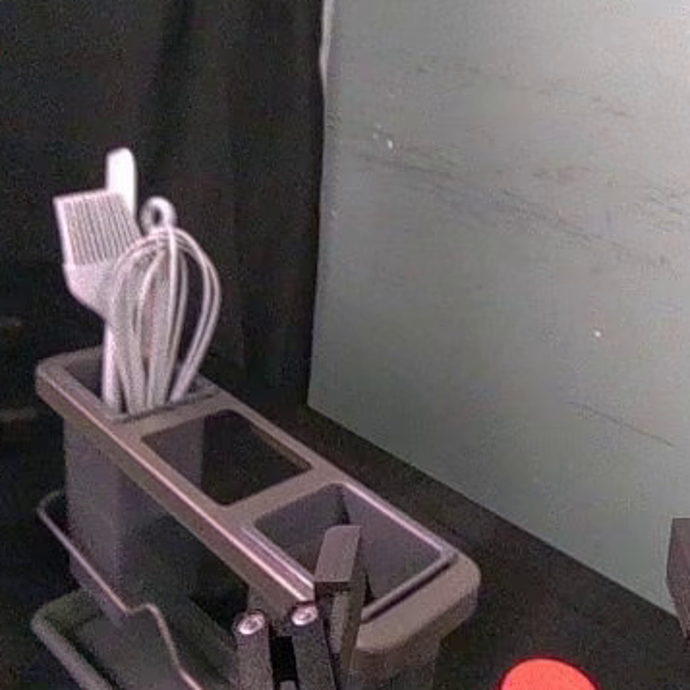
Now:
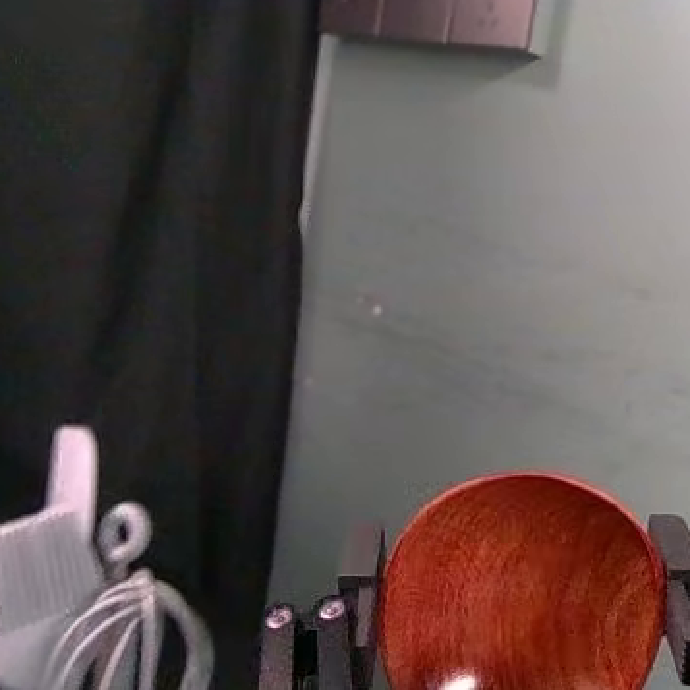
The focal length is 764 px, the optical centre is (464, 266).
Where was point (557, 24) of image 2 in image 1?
out of view
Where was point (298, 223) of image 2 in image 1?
[319, 68]
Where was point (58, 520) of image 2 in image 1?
[112, 197]
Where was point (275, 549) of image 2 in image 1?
[312, 365]
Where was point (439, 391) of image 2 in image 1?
[446, 214]
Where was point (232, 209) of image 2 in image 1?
[257, 54]
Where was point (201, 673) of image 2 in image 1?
[213, 296]
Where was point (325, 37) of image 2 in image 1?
out of view
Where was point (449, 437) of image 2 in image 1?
[455, 255]
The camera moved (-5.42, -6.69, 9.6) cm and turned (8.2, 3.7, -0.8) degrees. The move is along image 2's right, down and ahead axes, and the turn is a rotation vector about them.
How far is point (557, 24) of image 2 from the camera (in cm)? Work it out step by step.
Match in image 1: out of view, so can't triangulate
Depth by eye ≈ 72.5 cm
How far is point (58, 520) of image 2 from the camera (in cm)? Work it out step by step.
Match in image 1: (112, 197)
Lens distortion: small
Corrected for the turn = (112, 197) rotated by (-8.2, -3.7, 0.8) degrees = (52, 301)
Parallax in y = 301 − 520 = -219 px
Pixels from centre = 301 − 266 = 35 px
Depth = (focal length × move down − pixels from centre × move ahead) ÷ parallax = (764 × (-6.69) − 35 × 9.6) ÷ (-219) = (-5111.16 − 336) ÷ (-219) = -5447.16 ÷ (-219) = 24.9 cm
